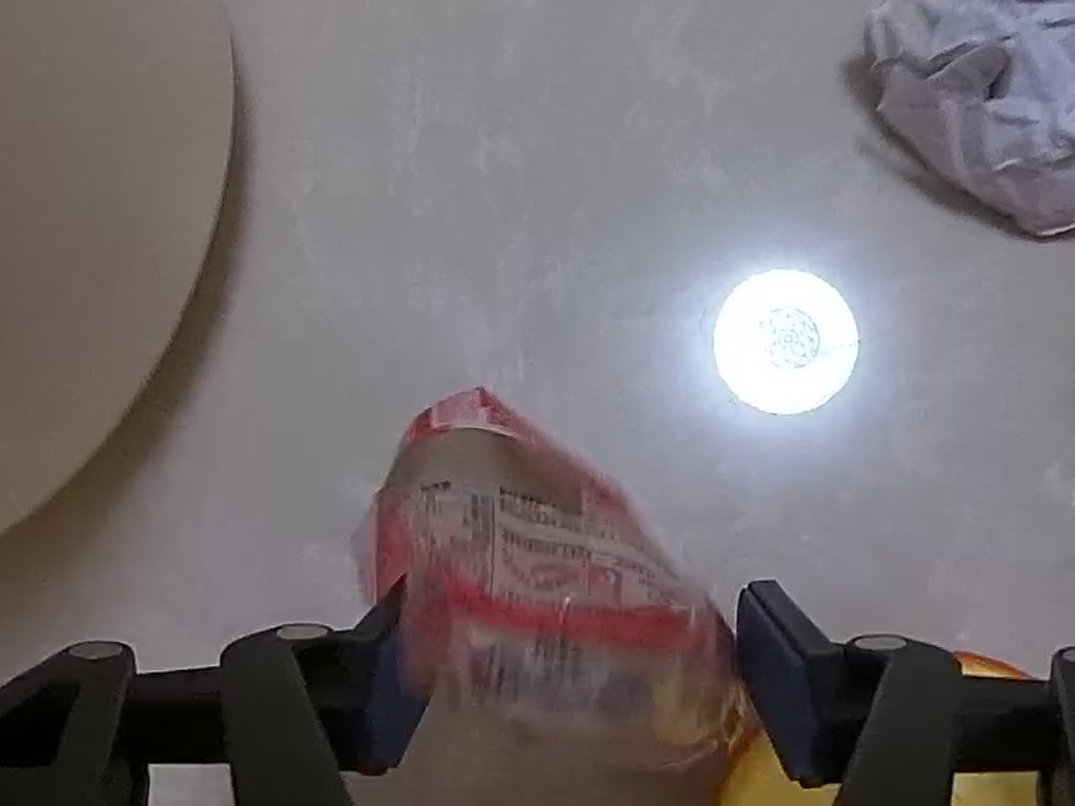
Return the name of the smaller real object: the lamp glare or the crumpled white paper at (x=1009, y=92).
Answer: the lamp glare
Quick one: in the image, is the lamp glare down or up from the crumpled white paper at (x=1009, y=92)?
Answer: down
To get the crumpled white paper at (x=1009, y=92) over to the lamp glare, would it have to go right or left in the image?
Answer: left
